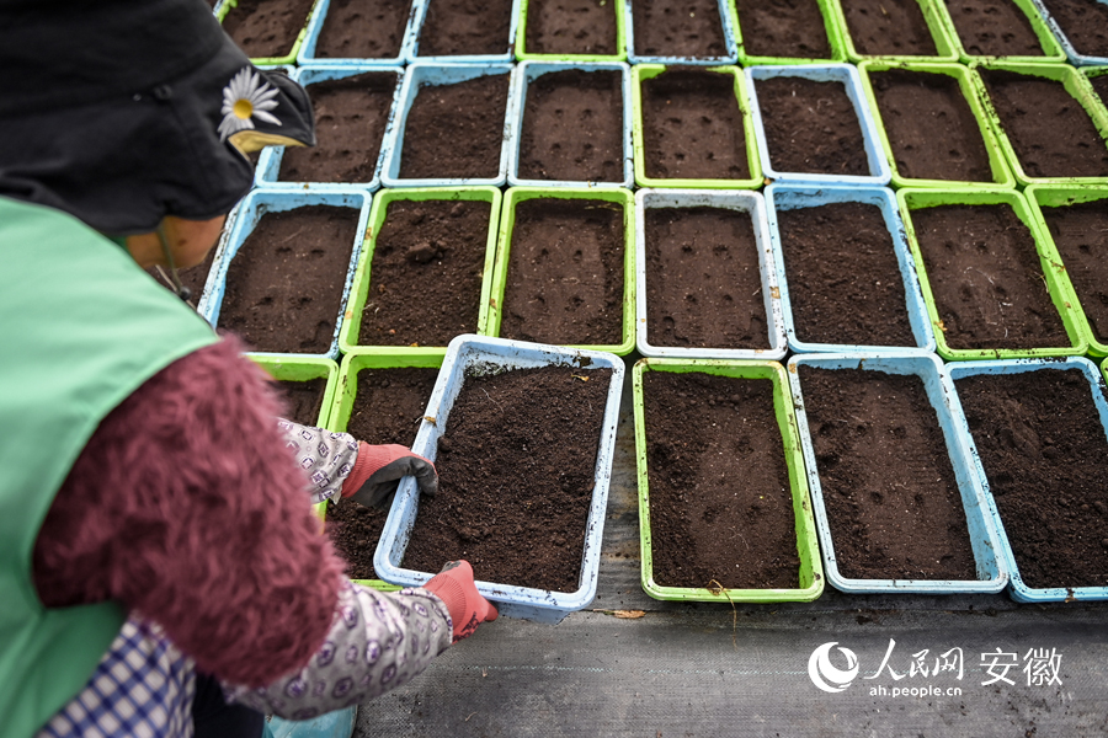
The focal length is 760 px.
The width of the blue plastic tray @ <430, 445> is 25.9 cm.
The camera sees the blue plastic tray @ <430, 445> at a depth of 102.6 cm.
Edge to edge, the green plastic tray @ <794, 485> spans 23.0 cm.
The actual distance between the blue plastic tray @ <430, 445> and the green plastic tray @ <794, 485> is close to 51.2 cm.
